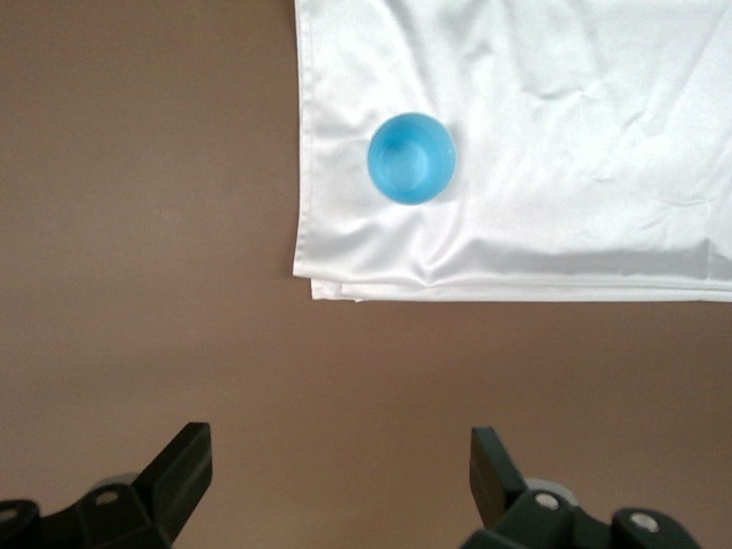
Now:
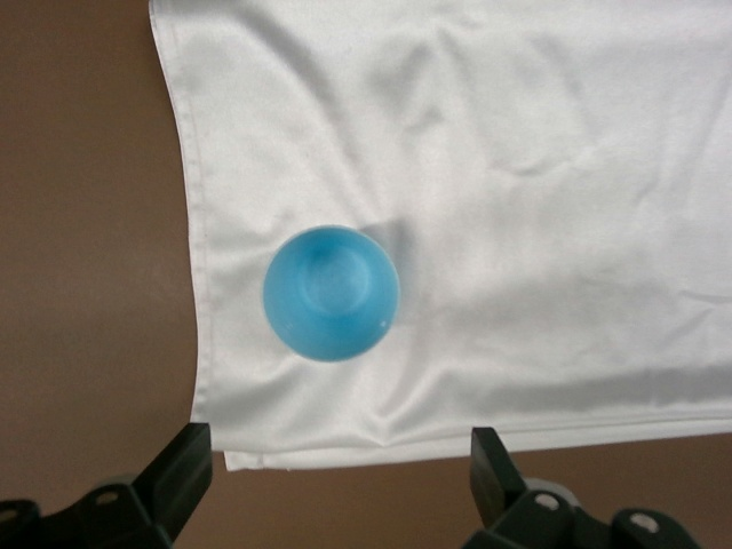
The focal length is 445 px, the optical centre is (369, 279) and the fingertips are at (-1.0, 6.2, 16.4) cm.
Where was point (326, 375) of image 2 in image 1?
[390, 232]
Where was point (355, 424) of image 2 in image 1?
[408, 269]
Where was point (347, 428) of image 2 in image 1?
[402, 271]
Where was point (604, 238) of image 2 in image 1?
[600, 151]
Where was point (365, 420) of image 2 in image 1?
[416, 267]
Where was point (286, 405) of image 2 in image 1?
[361, 250]
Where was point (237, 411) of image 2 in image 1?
[326, 251]
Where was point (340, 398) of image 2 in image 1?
[399, 249]
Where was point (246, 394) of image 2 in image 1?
[333, 240]
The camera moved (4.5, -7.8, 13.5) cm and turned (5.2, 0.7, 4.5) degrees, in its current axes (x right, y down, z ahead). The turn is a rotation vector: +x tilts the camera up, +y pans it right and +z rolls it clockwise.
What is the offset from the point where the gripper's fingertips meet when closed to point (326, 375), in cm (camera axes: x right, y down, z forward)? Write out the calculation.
Same point in image 1: (390, 232)
Lens distortion: small
Corrected for the turn = (390, 232) rotated by (-5.2, -0.7, -4.5) degrees = (382, 271)
Shift in y = 271 - 375 = -104 px
Pixels from centre = 271 - 279 = -8 px
Depth = (focal length × move down - pixels from centre × move ahead) / shift = (445 × (-7.8) - (-8) × 13.5) / (-104) = (-3471 - (-108)) / (-104) = -3363 / (-104) = 32.3 cm
Right of the camera = (x - centre x) × depth / focal length = (326 - 369) × 32.3 / 445 = -3.1 cm
Down from the camera = (y - centre y) × depth / focal length = (375 - 279) × 32.3 / 445 = 7.0 cm
From the fingertips = (right, down, depth) - fingertips = (-3.1, 7.0, 32.3) - (-1.0, 6.2, 16.4) = (-2.1, 0.8, 15.9) cm
If I closed now, would that point be between the fingertips? no
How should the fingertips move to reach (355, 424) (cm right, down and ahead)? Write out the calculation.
Same point in image 1: (408, 269)
Lens distortion: small
Corrected for the turn = (408, 269) rotated by (-5.2, -0.7, -4.5) degrees = (403, 307)
Shift in y = 307 - 424 = -117 px
Pixels from centre = 307 - 279 = 28 px
Depth = (focal length × move down - pixels from centre × move ahead) / shift = (445 × (-7.8) - 28 × 13.5) / (-117) = (-3471 - 378) / (-117) = -3849 / (-117) = 32.9 cm
Right of the camera = (x - centre x) × depth / focal length = (355 - 369) × 32.9 / 445 = -1.0 cm
Down from the camera = (y - centre y) × depth / focal length = (424 - 279) × 32.9 / 445 = 10.7 cm
From the fingertips = (right, down, depth) - fingertips = (-1.0, 10.7, 32.9) - (-1.0, 6.2, 16.4) = (0.0, 4.5, 16.5) cm
If I closed now, would that point be between the fingertips? no
